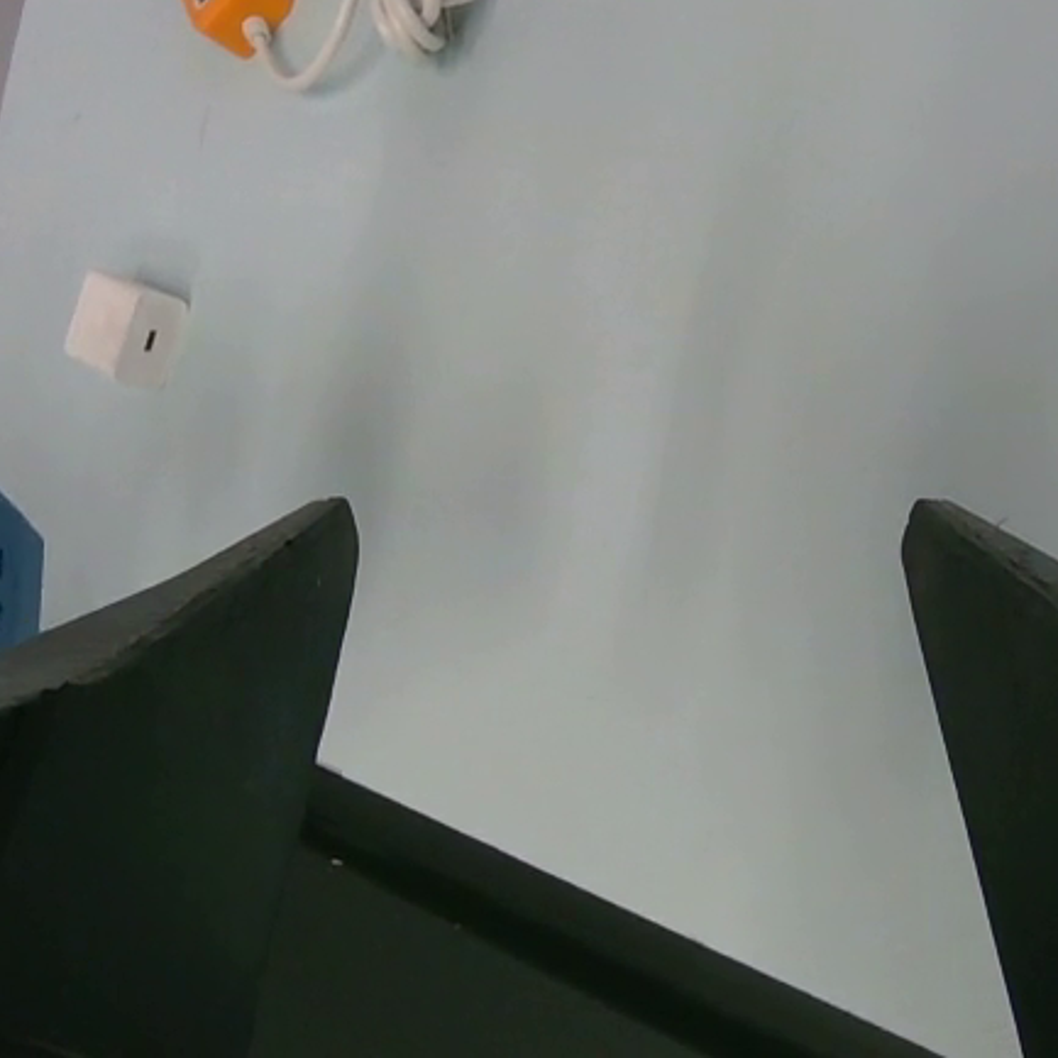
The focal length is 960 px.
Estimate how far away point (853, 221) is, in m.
0.36
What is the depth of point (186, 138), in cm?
61.8
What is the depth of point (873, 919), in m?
0.32
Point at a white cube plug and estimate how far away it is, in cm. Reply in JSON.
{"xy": [130, 326], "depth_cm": 56.5}
